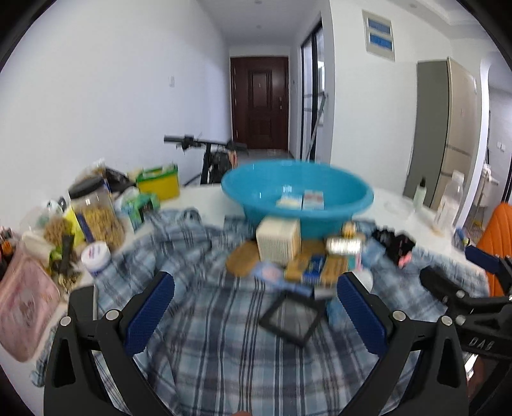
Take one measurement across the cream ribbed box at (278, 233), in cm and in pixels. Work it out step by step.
Physical span ≈ 7.4 cm
Opposite edges: (275, 263), (280, 218)
Span in pixels = √((280 - 275)² + (263 - 218)²) = 45 px
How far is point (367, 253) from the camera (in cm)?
31.6
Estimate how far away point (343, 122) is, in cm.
143.0
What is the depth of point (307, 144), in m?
2.935
